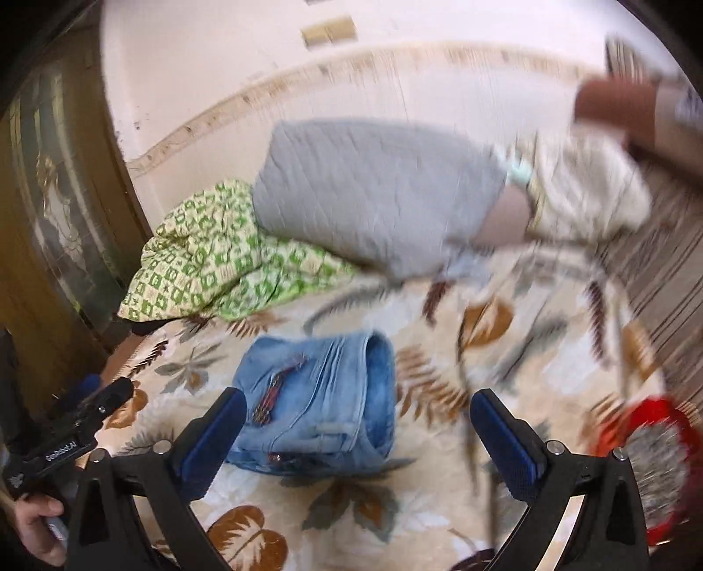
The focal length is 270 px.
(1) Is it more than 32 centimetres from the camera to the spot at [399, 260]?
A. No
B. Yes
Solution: B
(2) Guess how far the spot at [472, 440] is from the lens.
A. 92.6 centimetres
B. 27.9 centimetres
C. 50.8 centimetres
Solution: B
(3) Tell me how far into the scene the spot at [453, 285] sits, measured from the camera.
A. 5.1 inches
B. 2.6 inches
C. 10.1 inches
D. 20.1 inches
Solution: D
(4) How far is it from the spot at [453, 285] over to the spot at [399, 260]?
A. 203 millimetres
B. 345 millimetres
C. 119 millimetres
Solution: C
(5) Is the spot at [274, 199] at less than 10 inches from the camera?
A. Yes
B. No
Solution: B
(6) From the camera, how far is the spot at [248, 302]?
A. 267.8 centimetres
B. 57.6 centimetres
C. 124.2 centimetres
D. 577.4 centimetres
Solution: B
